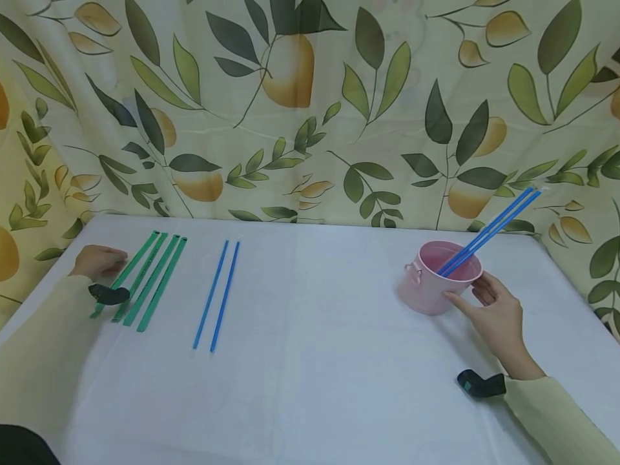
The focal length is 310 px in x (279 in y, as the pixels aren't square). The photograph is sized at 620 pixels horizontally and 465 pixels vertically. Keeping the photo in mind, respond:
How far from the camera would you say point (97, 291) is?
0.438 m

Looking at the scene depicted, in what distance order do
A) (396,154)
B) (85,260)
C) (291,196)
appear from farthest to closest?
(291,196) > (396,154) > (85,260)

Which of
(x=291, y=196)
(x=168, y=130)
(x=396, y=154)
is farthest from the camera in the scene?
(x=291, y=196)

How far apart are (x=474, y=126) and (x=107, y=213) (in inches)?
30.80

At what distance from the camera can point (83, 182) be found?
607 mm

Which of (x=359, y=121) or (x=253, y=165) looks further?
(x=253, y=165)

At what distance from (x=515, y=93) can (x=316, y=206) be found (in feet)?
1.241

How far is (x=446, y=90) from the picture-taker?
19.20 inches

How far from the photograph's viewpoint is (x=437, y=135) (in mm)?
547

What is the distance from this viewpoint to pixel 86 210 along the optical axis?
670 mm

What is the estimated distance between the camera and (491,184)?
642 mm

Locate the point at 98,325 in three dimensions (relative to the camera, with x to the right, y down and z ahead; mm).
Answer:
(-349, 171, 471)

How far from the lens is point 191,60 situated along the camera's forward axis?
43.9 centimetres

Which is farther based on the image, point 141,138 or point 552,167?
point 552,167

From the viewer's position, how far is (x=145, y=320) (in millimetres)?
492

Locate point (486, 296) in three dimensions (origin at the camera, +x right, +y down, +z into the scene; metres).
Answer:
(0.266, 0.109, 0.513)

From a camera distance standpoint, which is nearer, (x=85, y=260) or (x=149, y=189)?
(x=85, y=260)

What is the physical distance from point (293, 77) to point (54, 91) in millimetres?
401

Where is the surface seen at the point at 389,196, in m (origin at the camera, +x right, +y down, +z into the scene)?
(0.158, -0.080, 0.650)

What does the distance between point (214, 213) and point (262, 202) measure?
0.119 meters

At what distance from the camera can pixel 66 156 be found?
56.2cm

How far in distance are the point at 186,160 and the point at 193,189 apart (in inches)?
3.12

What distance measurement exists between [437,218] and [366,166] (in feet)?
0.737
